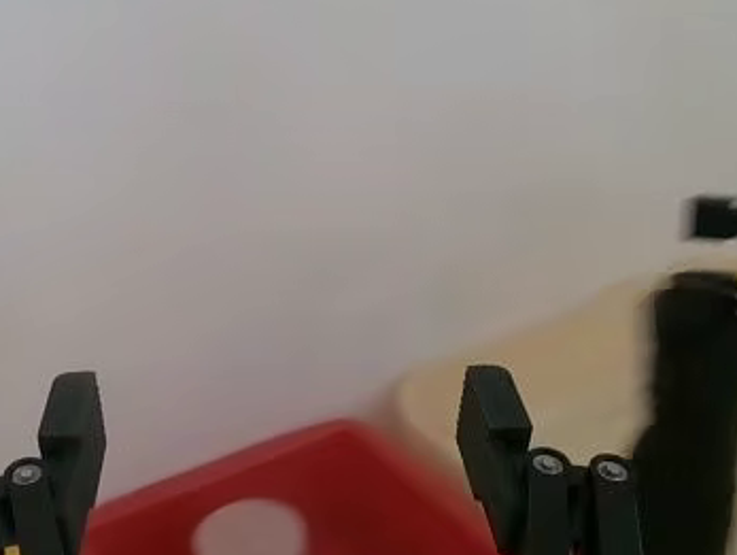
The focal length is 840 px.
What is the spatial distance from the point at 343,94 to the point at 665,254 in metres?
0.317

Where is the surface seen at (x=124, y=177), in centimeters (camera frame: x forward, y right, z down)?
(38.2, -11.4, -4.7)

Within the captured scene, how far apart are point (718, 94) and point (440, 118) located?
23.8 cm

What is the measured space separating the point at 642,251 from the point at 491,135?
0.607 feet

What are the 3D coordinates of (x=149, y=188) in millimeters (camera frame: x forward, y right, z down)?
(391, -104, -42)

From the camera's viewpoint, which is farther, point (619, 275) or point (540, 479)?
point (619, 275)

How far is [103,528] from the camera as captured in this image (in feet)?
1.309

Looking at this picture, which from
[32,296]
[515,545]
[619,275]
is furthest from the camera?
[619,275]

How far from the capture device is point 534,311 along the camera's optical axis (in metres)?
0.573

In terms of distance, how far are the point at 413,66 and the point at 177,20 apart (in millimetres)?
134

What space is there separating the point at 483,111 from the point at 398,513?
227mm

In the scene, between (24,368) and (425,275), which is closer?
(24,368)

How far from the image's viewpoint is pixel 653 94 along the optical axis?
0.561 metres

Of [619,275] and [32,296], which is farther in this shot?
[619,275]

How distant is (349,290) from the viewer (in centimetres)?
48.2

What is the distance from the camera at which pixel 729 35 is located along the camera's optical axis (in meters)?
0.585

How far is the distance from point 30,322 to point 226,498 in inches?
5.62

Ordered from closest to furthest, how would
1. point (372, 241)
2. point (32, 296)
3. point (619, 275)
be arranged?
point (32, 296)
point (372, 241)
point (619, 275)

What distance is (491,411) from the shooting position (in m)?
0.166

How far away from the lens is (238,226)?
427mm

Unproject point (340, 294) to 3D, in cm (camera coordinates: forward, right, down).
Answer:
(48.0, -1.7, 1.0)

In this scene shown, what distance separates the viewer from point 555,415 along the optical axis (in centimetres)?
61.2

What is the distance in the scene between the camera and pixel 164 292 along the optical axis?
41.6cm
